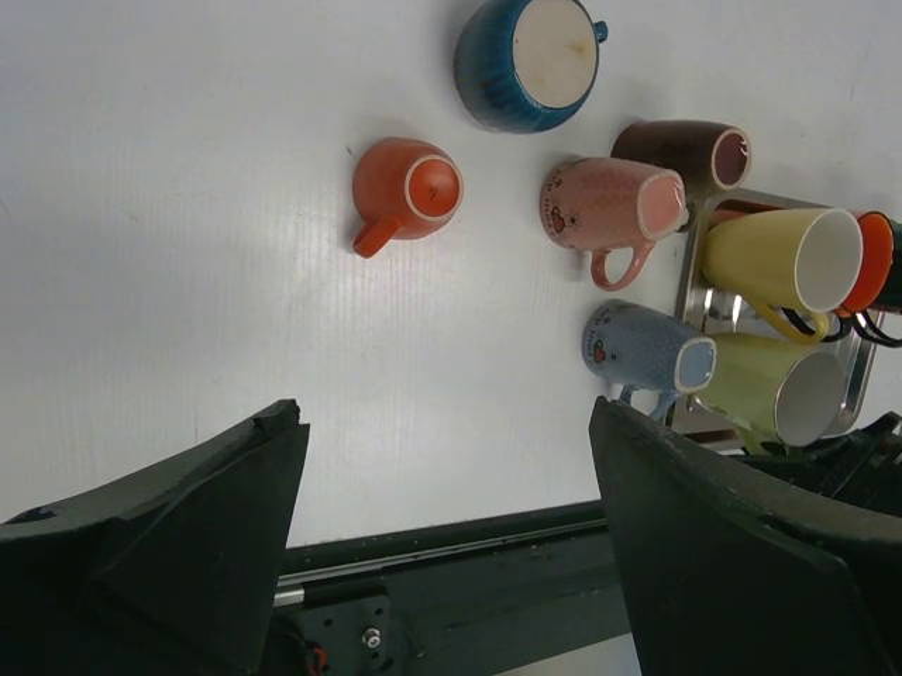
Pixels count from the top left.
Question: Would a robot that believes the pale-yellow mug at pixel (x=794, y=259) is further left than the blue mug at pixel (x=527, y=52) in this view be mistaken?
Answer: yes

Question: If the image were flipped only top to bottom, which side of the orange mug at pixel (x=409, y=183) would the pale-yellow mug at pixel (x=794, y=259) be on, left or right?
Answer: right

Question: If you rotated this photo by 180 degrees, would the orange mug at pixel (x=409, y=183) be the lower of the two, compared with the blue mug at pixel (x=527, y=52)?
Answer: no

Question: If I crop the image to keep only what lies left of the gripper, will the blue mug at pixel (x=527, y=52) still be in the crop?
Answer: no

